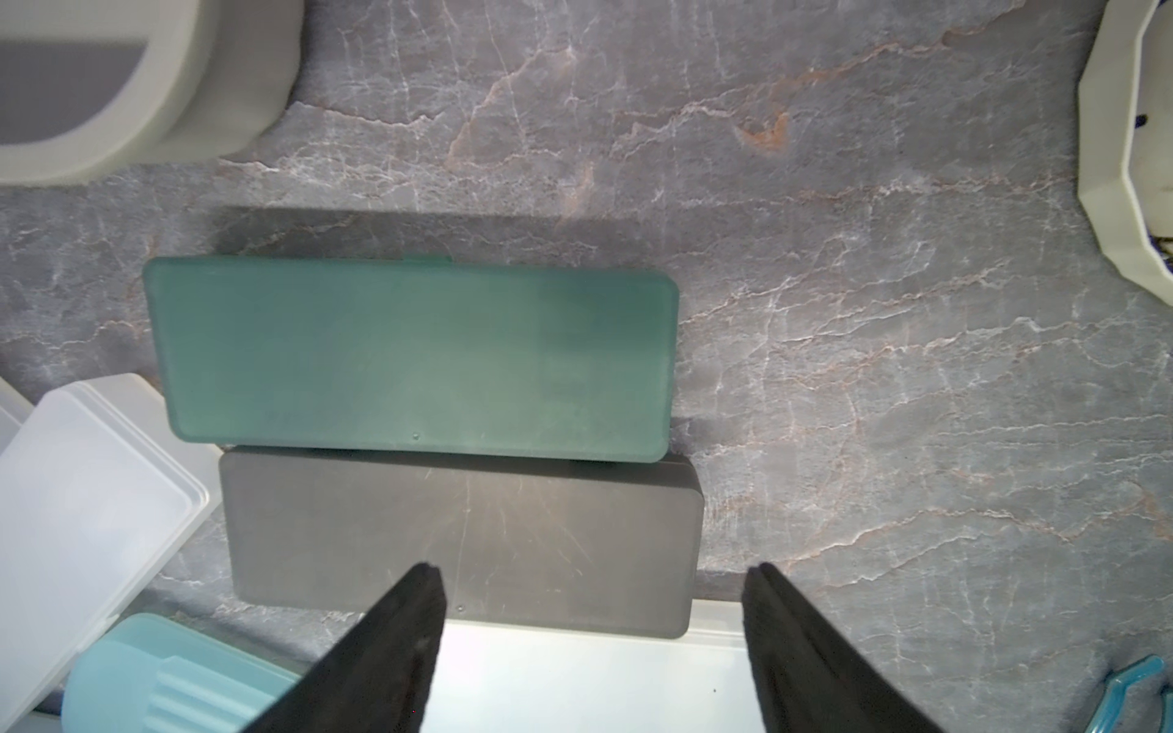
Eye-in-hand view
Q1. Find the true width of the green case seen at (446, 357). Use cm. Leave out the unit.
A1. 6.6

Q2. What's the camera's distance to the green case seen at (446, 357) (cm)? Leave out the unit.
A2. 14.9

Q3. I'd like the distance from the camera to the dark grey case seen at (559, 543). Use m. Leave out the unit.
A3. 0.164

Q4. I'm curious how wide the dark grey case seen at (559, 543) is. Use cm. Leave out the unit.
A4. 6.7

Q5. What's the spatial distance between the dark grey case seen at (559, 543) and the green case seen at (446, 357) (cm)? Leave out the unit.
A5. 8.1

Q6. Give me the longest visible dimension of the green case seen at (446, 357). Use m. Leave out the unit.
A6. 0.188

